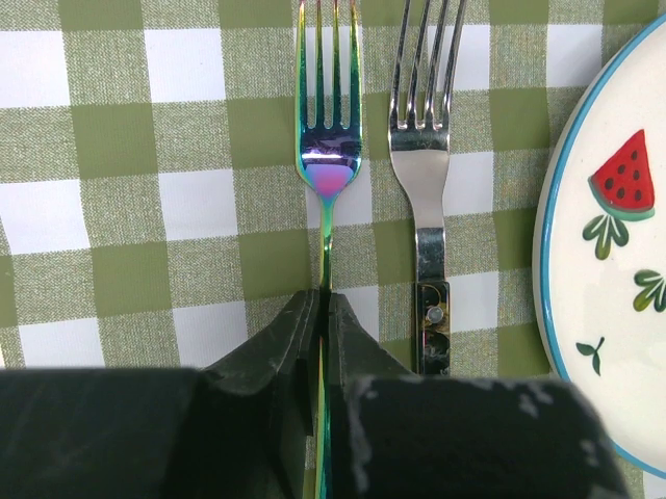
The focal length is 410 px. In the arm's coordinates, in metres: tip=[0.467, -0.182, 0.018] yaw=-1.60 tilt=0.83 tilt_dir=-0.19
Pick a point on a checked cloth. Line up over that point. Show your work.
Checked cloth: pixel (160, 215)
Going straight down, the gripper lands at: (323, 295)
Gap right in the image ≈ -0.058 m
Gap up in the image ≈ 0.029 m
Image right, in the arm's axes = (cos(yaw), sin(yaw)) = (cos(-1.60), sin(-1.60)) = (-0.029, -1.000)
Image up, in the arm's axes = (-sin(yaw), cos(yaw)) = (1.000, -0.029)
Move = gap right × image right + gap up × image up = -0.058 × (-0.029, -1.000) + 0.029 × (1.000, -0.029) = (0.031, 0.057) m
Target = tip + move = (0.467, -0.182) + (0.031, 0.057) = (0.498, -0.125) m
Distance to move = √(0.031² + 0.057²) = 0.065 m
Already lined up (within 0.02 m)? 0.065 ≥ 0.02, so no
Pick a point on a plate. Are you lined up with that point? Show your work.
Plate: pixel (599, 229)
Going straight down, the gripper lands at: (323, 295)
Gap right in the image ≈ 0.111 m
Gap up in the image ≈ 0.025 m
Image right, in the arm's axes = (cos(yaw), sin(yaw)) = (cos(-1.60), sin(-1.60)) = (-0.029, -1.000)
Image up, in the arm's axes = (-sin(yaw), cos(yaw)) = (1.000, -0.029)
Move = gap right × image right + gap up × image up = 0.111 × (-0.029, -1.000) + 0.025 × (1.000, -0.029) = (0.022, -0.112) m
Target = tip + move = (0.467, -0.182) + (0.022, -0.112) = (0.489, -0.294) m
Distance to move = √(0.022² + (-0.112)²) = 0.114 m
Lined up (within 0.02 m)? 0.114 ≥ 0.02, so no
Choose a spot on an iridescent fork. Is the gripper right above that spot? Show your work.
Iridescent fork: pixel (327, 150)
Going straight down, the gripper lands at: (323, 295)
Gap right in the image ≈ 0.000 m
Gap up in the image ≈ 0.053 m
Image right, in the arm's axes = (cos(yaw), sin(yaw)) = (cos(-1.60), sin(-1.60)) = (-0.029, -1.000)
Image up, in the arm's axes = (-sin(yaw), cos(yaw)) = (1.000, -0.029)
Move = gap right × image right + gap up × image up = 0.000 × (-0.029, -1.000) + 0.053 × (1.000, -0.029) = (0.053, -0.002) m
Target = tip + move = (0.467, -0.182) + (0.053, -0.002) = (0.520, -0.184) m
Distance to move = √(0.053² + (-0.002)²) = 0.053 m
Lined up (within 0.02 m)? 0.053 ≥ 0.02, so no
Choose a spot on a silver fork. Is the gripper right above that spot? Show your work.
Silver fork: pixel (417, 137)
Going straight down, the gripper lands at: (323, 295)
Gap right in the image ≈ 0.035 m
Gap up in the image ≈ 0.059 m
Image right, in the arm's axes = (cos(yaw), sin(yaw)) = (cos(-1.60), sin(-1.60)) = (-0.029, -1.000)
Image up, in the arm's axes = (-sin(yaw), cos(yaw)) = (1.000, -0.029)
Move = gap right × image right + gap up × image up = 0.035 × (-0.029, -1.000) + 0.059 × (1.000, -0.029) = (0.058, -0.037) m
Target = tip + move = (0.467, -0.182) + (0.058, -0.037) = (0.525, -0.219) m
Distance to move = √(0.058² + (-0.037)²) = 0.069 m
Lined up (within 0.02 m)? 0.069 ≥ 0.02, so no
